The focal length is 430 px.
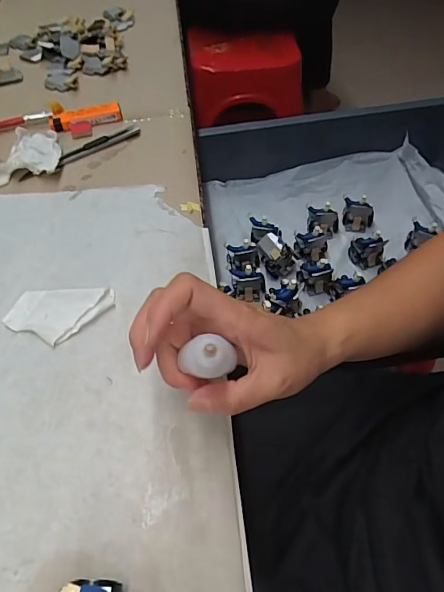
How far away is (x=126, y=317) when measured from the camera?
0.331 m

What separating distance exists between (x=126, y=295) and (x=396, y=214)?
1.866 feet

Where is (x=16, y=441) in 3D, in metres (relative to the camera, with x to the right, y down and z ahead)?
(-0.134, 0.095, 0.277)

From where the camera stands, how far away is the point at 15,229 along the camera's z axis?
388 millimetres

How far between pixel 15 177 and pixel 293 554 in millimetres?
428

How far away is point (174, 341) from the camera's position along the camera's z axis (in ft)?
0.848

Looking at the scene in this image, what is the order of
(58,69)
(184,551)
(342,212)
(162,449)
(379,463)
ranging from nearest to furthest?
1. (184,551)
2. (162,449)
3. (379,463)
4. (58,69)
5. (342,212)

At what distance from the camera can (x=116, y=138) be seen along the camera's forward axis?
464mm

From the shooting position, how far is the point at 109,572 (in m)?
0.233

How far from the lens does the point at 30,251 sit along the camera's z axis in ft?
1.230

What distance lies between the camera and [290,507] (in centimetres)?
34.8

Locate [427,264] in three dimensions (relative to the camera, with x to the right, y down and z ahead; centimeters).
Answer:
(16.5, -2.6, 34.3)

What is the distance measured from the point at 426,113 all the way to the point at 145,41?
18.91 inches

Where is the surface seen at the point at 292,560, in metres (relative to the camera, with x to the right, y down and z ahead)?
(0.054, 0.203, 0.324)

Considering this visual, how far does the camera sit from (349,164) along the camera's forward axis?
2.486ft

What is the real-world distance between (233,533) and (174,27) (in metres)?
0.654

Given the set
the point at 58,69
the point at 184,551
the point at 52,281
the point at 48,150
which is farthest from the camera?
the point at 58,69

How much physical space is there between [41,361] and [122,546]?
140 millimetres

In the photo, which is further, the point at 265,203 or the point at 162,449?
the point at 265,203

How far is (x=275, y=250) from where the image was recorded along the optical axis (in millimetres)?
636

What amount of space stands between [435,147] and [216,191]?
0.424 meters

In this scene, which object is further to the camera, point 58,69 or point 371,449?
point 58,69

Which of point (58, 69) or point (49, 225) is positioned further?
point (58, 69)
